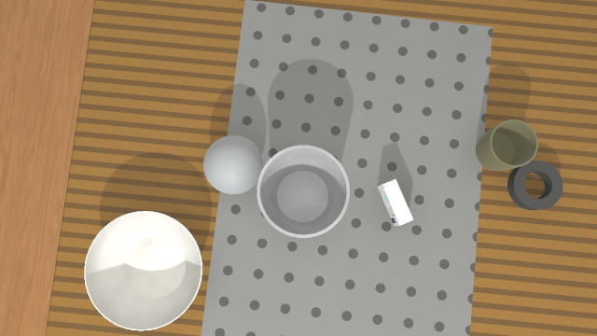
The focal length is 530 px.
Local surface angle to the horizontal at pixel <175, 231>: 52 degrees
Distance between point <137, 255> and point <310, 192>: 21.3 cm
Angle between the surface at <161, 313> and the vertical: 34 degrees
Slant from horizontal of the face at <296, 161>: 80 degrees
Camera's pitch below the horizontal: 83 degrees
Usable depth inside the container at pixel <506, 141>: 5.3 cm
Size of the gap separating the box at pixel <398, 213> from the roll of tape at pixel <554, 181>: 12.6 cm
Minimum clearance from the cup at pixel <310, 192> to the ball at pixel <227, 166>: 1.1 cm
